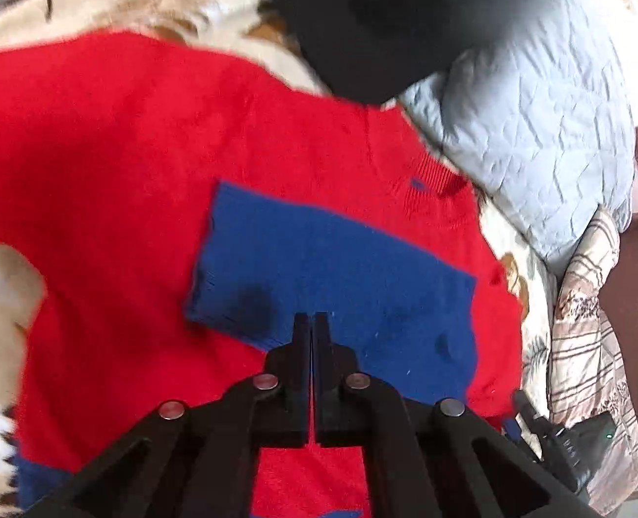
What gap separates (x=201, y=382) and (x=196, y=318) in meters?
0.03

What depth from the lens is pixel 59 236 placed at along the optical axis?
95 mm

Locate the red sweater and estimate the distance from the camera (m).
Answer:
[128,143], 0.122 m

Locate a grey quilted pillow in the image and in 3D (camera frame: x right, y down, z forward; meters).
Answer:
(531,118), at (0.247, -0.156, 0.258)

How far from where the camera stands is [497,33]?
8.18 inches

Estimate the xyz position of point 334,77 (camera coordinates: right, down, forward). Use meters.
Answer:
(0.015, -0.154, 0.226)

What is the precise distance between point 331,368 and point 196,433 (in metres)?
0.04

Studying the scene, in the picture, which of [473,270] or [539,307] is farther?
[539,307]

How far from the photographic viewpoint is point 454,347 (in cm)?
20.9

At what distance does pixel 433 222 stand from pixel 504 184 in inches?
6.63

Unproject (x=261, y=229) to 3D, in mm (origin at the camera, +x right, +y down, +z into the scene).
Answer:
(-30, -15, 157)

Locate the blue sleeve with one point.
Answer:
(325, 280)

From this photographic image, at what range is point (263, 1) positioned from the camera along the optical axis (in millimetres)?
217

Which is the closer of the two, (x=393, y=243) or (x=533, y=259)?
(x=393, y=243)

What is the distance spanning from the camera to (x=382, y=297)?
18.9cm

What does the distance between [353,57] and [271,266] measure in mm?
191

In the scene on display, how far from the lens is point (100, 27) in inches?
4.82

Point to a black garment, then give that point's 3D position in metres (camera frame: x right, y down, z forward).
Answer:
(374,11), at (0.048, -0.206, 0.187)

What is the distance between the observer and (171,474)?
0.157 feet

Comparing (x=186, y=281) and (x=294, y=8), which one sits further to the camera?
(x=294, y=8)

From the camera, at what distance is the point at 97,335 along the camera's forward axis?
9.9 centimetres
